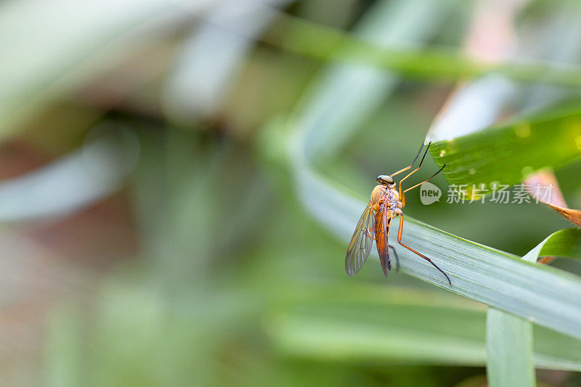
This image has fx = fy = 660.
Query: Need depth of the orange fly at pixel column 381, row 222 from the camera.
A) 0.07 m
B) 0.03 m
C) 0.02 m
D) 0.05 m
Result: A) 0.07 m
